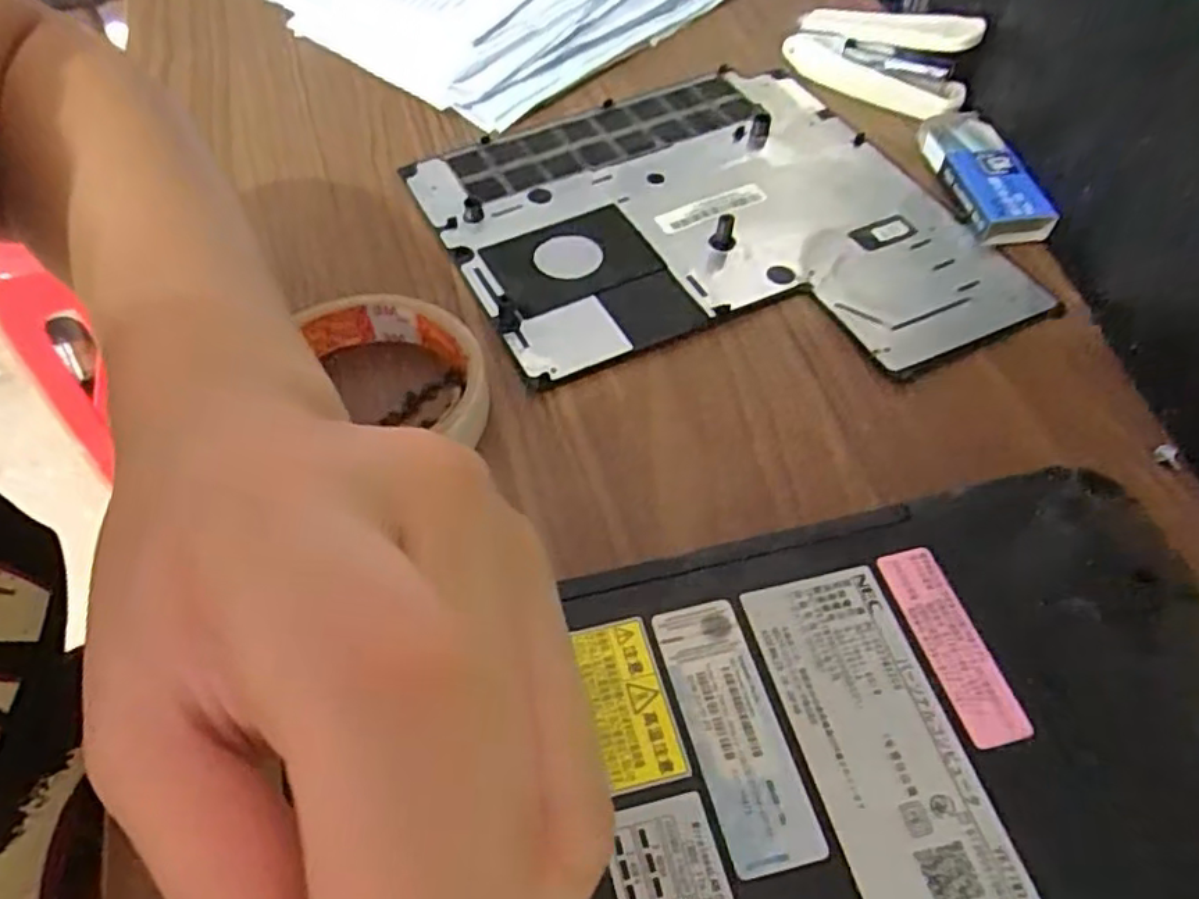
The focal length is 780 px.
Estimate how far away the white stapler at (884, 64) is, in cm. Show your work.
Endpoints: (787, 37), (976, 46)
True size ≈ 9.6 cm
Size in the image = √((976 − 787)² + (46 − 37)²) = 189 px
Distance from the camera = focal length × true size ÷ size in the image = 780 × 9.6 ÷ 189 = 39.6 cm
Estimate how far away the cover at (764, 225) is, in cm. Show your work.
Endpoints: (464, 283), (1023, 271)
True size ≈ 25.4 cm
Size in the image = √((1023 − 464)² + (283 − 271)²) = 559 px
Distance from the camera = focal length × true size ÷ size in the image = 780 × 25.4 ÷ 559 = 35.4 cm
